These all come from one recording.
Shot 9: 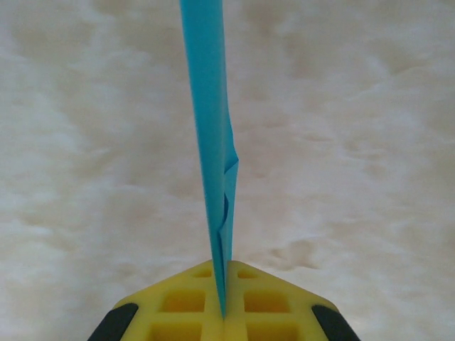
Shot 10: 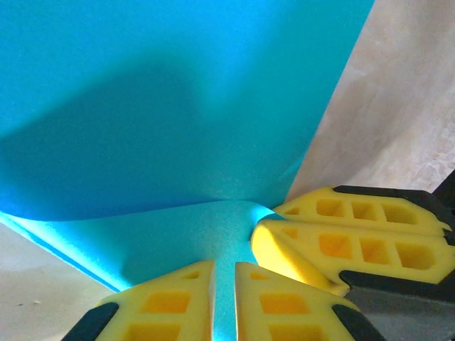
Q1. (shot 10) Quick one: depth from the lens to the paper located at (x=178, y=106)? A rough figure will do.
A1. Roughly 7 cm.

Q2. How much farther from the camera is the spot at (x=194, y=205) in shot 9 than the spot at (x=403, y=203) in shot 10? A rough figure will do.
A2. 14 cm.

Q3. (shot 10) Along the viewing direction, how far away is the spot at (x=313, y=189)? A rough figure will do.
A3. Roughly 13 cm.

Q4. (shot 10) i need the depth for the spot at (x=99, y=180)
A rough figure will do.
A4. Roughly 6 cm.

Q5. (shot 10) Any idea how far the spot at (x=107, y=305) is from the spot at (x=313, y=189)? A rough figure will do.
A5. Roughly 10 cm.

